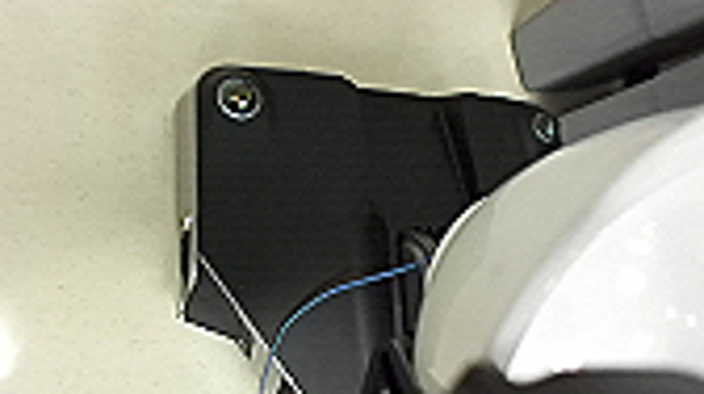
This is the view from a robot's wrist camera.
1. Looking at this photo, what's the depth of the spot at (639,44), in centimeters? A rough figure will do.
83 cm.
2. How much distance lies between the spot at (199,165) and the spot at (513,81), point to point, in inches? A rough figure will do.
35 in.
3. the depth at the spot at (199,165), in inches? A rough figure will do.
18 in.
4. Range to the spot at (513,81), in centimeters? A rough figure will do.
104 cm.
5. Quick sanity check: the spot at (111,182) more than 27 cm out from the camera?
Yes.
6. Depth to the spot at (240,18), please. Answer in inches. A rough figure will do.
31 in.
